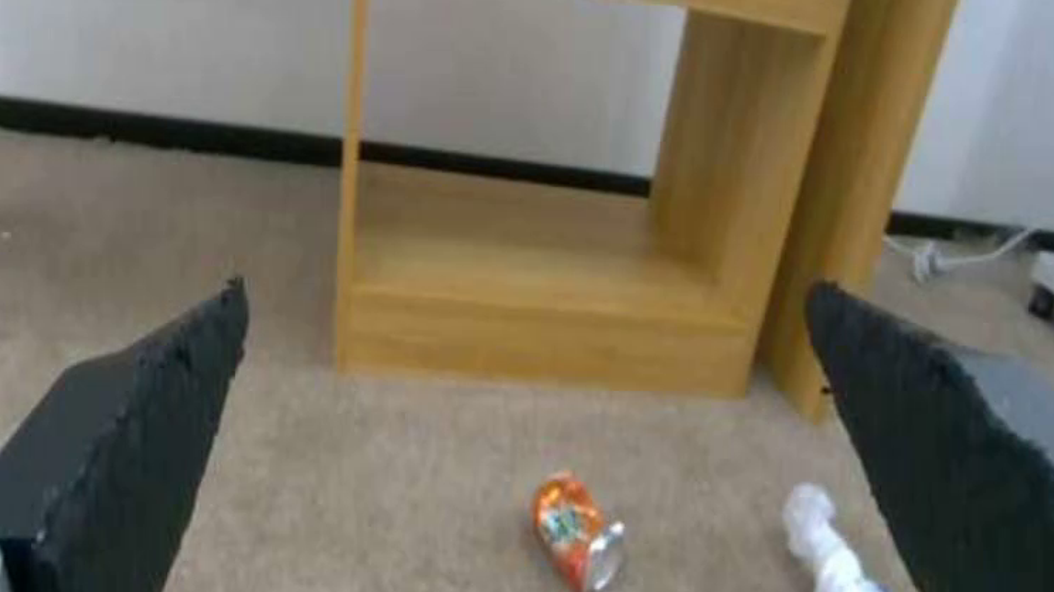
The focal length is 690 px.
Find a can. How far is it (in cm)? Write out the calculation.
Pixel: (574, 530)
Opposite edges: (551, 558), (601, 510)
Size in the image = √((601 − 551)² + (558 − 510)²) = 69 px
True size ≈ 6.5 cm
Distance from the camera = focal length × true size / size in the image = 690 × 6.5 / 69 = 65.0 cm
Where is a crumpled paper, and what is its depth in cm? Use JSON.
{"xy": [849, 587], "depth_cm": 65.6}
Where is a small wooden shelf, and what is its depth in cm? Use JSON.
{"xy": [585, 108], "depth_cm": 141.8}
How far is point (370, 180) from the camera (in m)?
1.107
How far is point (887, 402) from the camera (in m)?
0.103
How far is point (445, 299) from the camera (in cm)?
86.4
